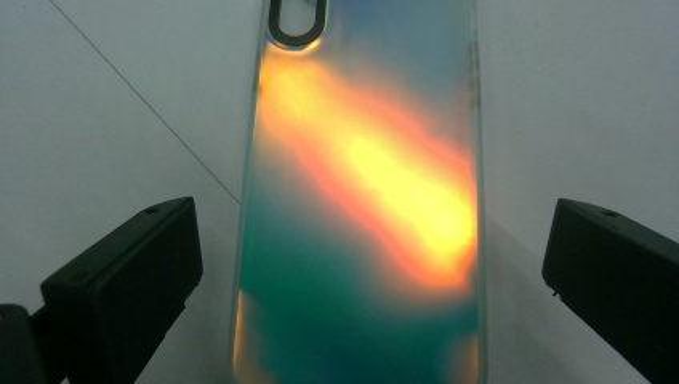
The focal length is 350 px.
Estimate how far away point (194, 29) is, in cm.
13.1
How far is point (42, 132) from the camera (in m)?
0.124
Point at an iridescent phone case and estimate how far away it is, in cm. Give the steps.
Position in the image: (359, 308)
Edge pixels: (245, 192), (478, 192)
Size in pixels = 478 - 245 = 233 px
Physical size: about 7.8 cm
Depth = focal length * physical size / size in pixels = 350 * 7.8 / 233 = 11.7 cm
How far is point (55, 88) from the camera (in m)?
0.128
